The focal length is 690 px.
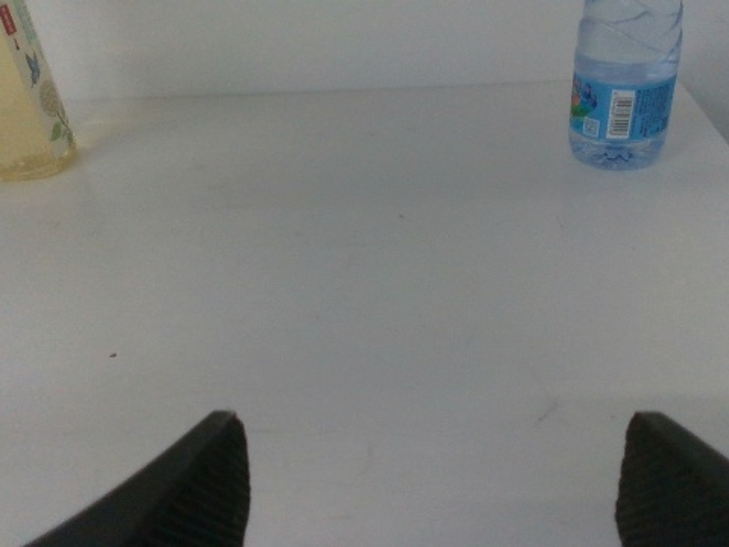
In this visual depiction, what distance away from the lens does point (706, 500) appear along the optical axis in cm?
8.7

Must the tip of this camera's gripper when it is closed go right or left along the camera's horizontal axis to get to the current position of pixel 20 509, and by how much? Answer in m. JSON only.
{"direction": "left", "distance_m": 0.147}

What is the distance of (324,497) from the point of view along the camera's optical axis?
269mm

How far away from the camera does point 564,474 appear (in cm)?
26.6

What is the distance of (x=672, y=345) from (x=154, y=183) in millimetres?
360

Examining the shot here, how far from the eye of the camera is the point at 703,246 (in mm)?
382

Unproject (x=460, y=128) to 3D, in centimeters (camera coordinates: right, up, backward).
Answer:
(7.6, 11.5, -54.0)

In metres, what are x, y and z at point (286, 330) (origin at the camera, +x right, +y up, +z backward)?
(-0.040, -0.029, -0.354)

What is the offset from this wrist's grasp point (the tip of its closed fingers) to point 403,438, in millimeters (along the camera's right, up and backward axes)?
(4, -38, -171)

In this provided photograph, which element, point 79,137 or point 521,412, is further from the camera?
point 79,137

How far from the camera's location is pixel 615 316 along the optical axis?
0.340 m

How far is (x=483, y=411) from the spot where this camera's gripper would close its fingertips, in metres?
0.186

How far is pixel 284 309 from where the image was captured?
368 mm

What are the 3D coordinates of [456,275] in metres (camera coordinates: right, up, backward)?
(0.051, -0.001, -0.380)

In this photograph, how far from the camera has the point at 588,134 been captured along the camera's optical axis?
45.1cm

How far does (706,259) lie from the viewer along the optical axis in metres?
0.372

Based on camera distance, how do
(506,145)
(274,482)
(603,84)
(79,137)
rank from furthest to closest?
(79,137) > (506,145) > (603,84) > (274,482)

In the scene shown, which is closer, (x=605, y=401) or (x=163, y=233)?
(x=605, y=401)

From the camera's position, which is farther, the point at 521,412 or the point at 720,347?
the point at 720,347

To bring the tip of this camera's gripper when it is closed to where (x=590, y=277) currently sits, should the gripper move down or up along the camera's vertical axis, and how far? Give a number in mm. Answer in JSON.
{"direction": "up", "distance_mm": 29}

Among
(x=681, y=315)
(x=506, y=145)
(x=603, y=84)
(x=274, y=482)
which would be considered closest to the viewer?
(x=274, y=482)

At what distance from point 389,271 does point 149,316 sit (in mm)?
131

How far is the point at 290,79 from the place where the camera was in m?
0.624

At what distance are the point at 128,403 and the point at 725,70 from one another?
0.550 metres

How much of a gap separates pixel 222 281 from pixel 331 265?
6.2 centimetres

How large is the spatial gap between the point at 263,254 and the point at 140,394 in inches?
4.67
